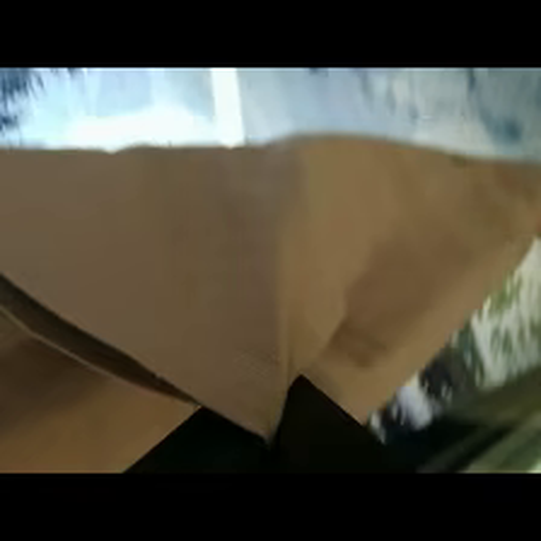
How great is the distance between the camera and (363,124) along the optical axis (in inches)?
19.61

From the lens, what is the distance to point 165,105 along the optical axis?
1.122 feet

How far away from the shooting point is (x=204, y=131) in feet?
1.190

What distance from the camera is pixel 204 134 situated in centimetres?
36.3

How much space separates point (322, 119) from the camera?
45.7 centimetres

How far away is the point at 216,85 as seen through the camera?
37.5cm

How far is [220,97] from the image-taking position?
37.7cm

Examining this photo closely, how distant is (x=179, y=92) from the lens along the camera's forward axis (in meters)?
0.351

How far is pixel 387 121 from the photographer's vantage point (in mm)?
526
